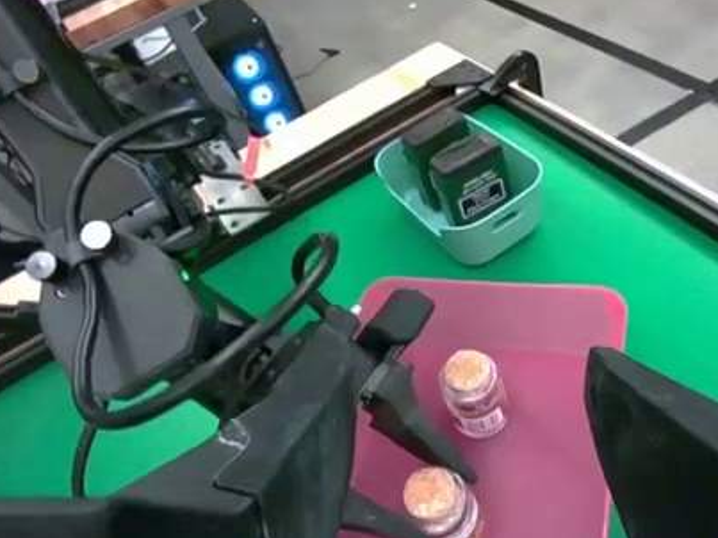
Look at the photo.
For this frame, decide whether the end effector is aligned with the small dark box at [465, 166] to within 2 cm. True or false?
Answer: False
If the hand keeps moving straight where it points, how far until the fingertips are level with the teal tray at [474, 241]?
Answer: About 36 cm
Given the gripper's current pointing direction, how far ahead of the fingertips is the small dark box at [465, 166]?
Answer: About 38 cm
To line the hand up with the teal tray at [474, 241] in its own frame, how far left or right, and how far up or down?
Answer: Right 3 cm, down 8 cm
